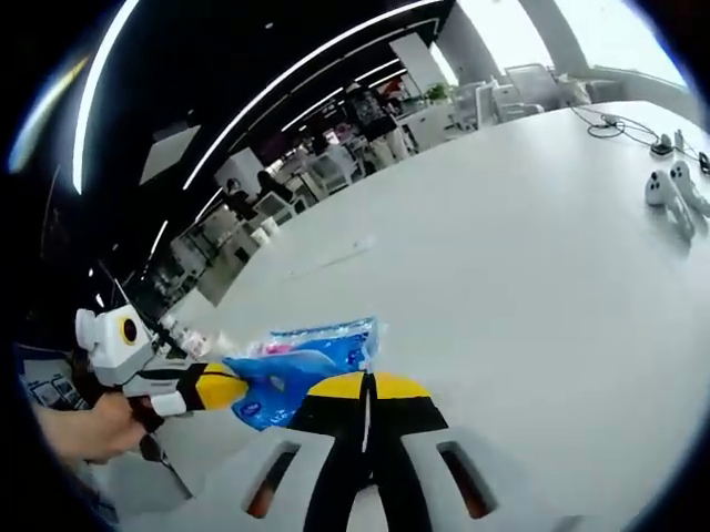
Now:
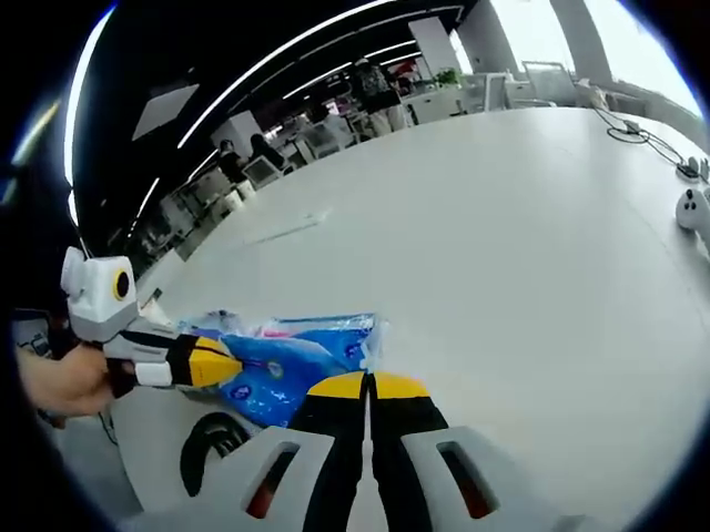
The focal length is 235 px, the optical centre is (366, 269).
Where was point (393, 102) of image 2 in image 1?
[390, 127]
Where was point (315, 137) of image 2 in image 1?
[320, 169]
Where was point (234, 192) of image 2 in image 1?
[259, 229]
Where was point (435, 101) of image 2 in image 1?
[429, 119]
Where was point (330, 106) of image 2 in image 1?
[329, 136]
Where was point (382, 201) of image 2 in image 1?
[415, 225]
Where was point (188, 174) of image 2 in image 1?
[195, 215]
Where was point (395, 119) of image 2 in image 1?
[393, 142]
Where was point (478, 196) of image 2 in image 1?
[490, 213]
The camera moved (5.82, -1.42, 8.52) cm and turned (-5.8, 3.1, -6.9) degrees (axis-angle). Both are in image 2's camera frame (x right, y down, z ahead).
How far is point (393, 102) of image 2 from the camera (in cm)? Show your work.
Same point in image 1: (390, 127)
Lens distortion: too large to triangulate
Depth ≈ 207.6 cm
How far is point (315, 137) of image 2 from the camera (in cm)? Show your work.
Same point in image 1: (320, 169)
Lens distortion: too large to triangulate
Depth ≈ 259.8 cm
